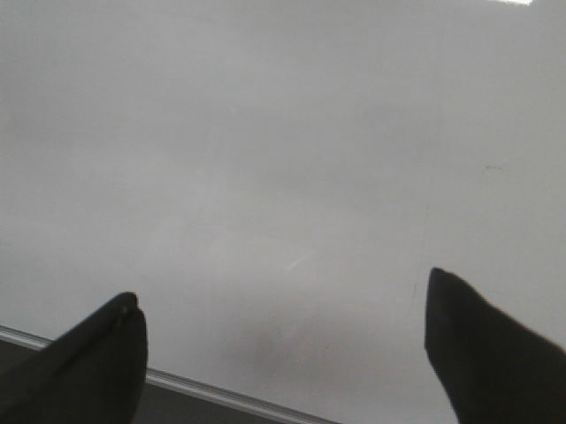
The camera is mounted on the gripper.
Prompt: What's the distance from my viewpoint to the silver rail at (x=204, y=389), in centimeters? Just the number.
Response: 38.4

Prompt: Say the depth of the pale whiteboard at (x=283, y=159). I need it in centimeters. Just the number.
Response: 30.2

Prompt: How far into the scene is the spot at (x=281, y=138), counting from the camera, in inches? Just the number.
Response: 11.8

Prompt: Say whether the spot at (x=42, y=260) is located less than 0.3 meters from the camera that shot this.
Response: No.

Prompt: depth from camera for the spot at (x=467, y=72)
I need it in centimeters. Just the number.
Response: 28.2

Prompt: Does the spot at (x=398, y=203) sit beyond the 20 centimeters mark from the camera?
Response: Yes.

